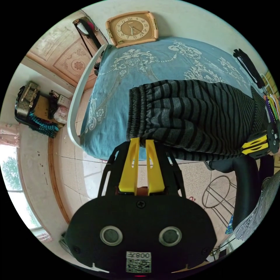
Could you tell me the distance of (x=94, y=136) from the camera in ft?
1.078

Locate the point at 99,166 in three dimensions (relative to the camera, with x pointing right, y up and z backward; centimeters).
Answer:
(-55.3, -31.8, -96.8)

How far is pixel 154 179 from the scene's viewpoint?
0.228ft

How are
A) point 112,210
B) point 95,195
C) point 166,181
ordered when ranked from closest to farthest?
point 112,210
point 166,181
point 95,195

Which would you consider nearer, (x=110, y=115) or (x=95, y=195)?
(x=110, y=115)

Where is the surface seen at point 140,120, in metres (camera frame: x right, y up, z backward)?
(-0.004, 0.064, -0.230)

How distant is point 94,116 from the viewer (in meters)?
0.345

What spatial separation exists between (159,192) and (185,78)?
0.444 meters

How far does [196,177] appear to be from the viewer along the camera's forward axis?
28.38 inches

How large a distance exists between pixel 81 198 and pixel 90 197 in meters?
0.297

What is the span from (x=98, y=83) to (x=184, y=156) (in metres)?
0.569

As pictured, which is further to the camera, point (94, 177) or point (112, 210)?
point (94, 177)

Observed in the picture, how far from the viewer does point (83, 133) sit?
1.084ft

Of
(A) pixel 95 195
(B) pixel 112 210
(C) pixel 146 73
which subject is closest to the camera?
(B) pixel 112 210

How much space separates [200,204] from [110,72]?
4.980 feet

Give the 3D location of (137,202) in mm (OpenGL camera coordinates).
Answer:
(-2, -42, -48)

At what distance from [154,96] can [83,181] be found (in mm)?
1468

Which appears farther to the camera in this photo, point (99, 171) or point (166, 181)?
point (99, 171)

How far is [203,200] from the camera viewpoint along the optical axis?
664mm

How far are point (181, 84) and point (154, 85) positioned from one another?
0.295 ft

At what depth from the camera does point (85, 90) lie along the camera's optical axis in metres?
1.210

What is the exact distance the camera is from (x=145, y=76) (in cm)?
32.2

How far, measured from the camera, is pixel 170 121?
187 mm
